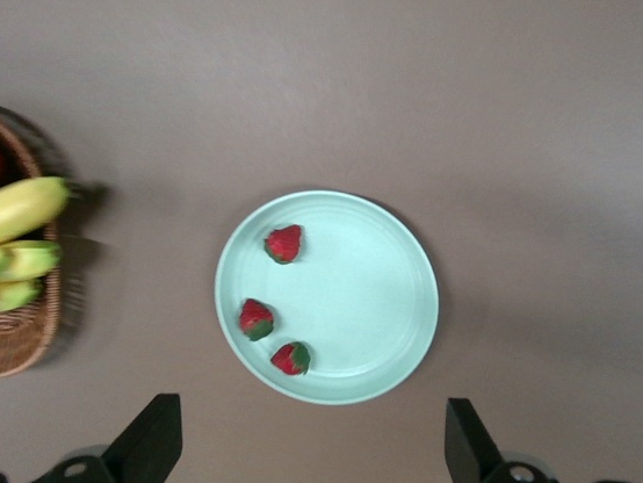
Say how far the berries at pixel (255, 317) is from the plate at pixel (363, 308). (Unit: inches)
Approximately 3.9 in

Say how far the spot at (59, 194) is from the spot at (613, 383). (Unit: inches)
Approximately 20.1 in

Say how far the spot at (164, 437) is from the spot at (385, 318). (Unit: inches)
Approximately 11.4 in

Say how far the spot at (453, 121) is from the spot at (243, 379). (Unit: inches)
Approximately 12.5 in

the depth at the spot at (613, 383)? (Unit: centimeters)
Approximately 38.4 cm

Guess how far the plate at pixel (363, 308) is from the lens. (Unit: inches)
Approximately 16.2 in

